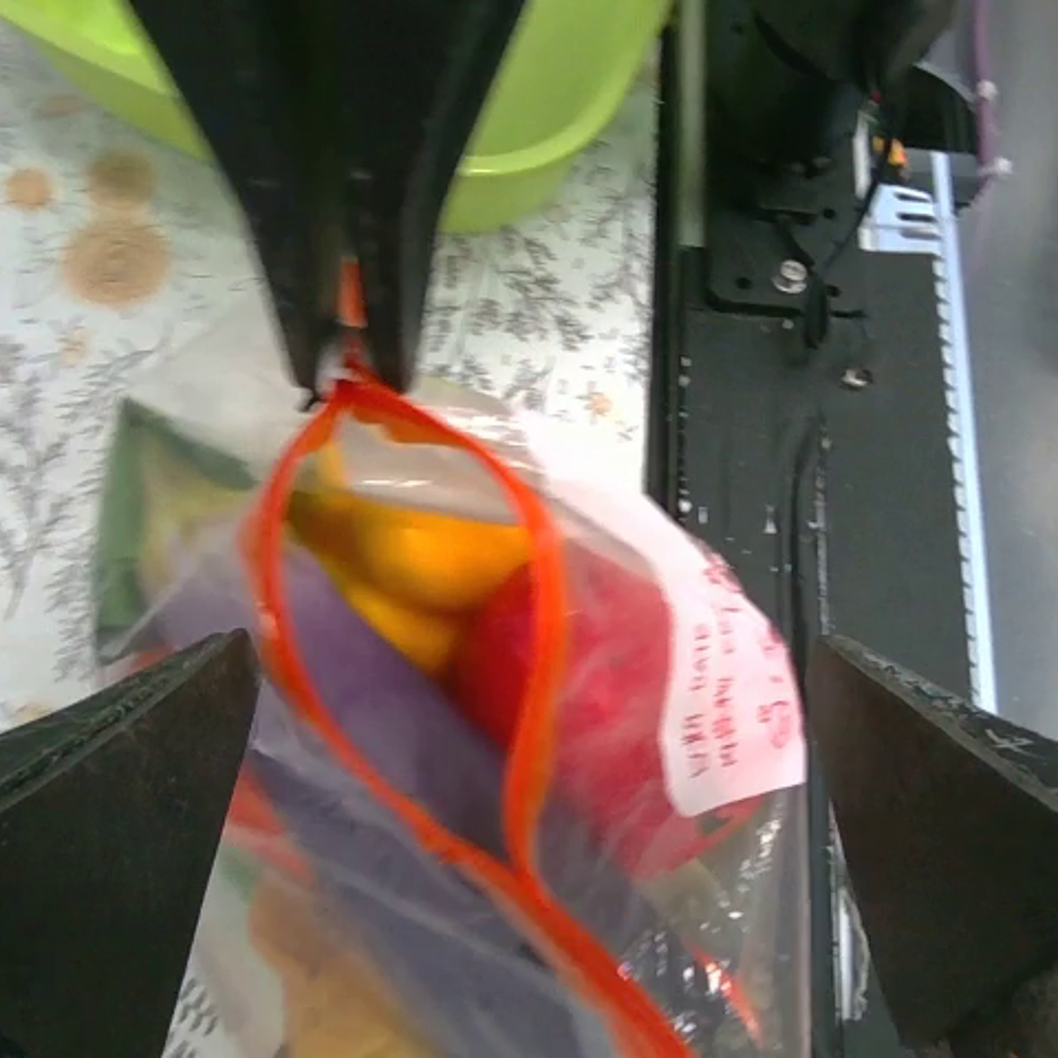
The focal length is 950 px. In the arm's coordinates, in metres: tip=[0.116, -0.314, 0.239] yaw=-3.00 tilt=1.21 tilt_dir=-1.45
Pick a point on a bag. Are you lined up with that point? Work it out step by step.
Bag: pixel (402, 538)
Going straight down, the gripper lands at: (504, 782)
Gap right in the image: about -0.023 m
Gap up in the image: about 0.027 m
Image right, in the arm's axes = (cos(yaw), sin(yaw)) = (cos(-3.00), sin(-3.00)) = (-0.990, -0.141)
Image up, in the arm's axes = (-sin(yaw), cos(yaw)) = (0.141, -0.990)
Move = gap right * image right + gap up * image up = -0.023 * (-0.990, -0.141) + 0.027 * (0.141, -0.990) = (0.027, -0.023) m
Goal = tip + move = (0.116, -0.314) + (0.027, -0.023) = (0.143, -0.337) m
Distance to move = sqrt(0.027^2 + (-0.023)^2) = 0.035 m
Lined up (within 0.02 m)? 0.035 >= 0.02, so no
